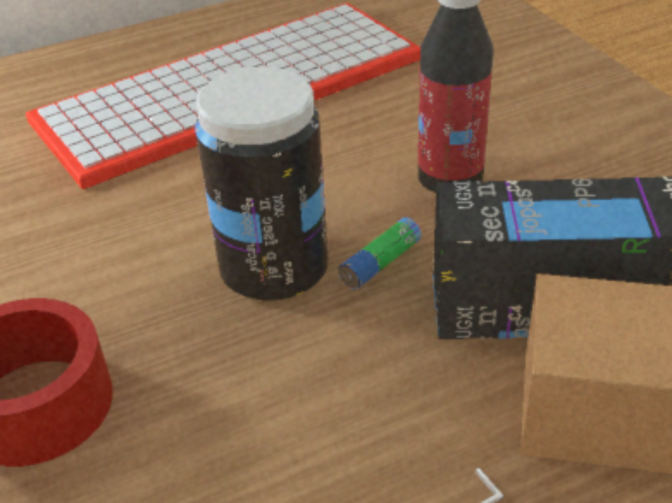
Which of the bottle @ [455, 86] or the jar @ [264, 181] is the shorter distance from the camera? jar
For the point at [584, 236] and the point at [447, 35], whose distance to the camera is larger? point at [447, 35]
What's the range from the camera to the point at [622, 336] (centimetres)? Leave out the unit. 51.8
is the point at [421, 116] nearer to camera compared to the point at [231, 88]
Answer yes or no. no
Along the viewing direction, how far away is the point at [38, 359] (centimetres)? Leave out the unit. 61.9
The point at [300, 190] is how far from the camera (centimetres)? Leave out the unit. 60.1
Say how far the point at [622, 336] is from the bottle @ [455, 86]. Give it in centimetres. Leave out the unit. 24.6
